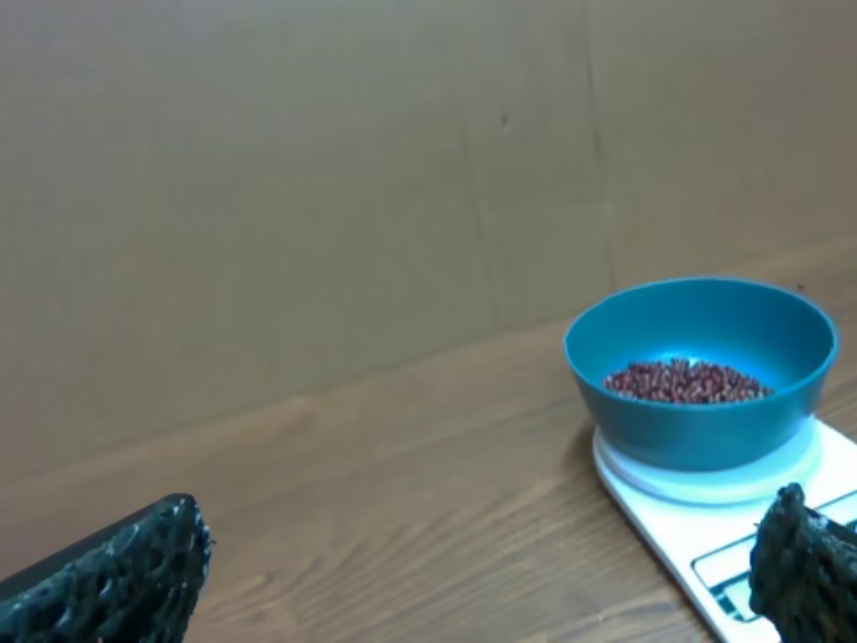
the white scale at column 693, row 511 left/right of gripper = right
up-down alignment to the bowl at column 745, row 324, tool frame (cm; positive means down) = +11.7
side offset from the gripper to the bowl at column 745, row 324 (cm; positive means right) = +18.7
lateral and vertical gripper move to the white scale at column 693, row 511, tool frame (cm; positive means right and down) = (+12.0, +18.0)
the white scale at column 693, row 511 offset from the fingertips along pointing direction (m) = 0.189
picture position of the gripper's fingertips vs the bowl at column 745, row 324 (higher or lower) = lower
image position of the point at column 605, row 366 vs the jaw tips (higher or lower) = higher
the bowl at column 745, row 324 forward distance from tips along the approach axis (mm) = 313
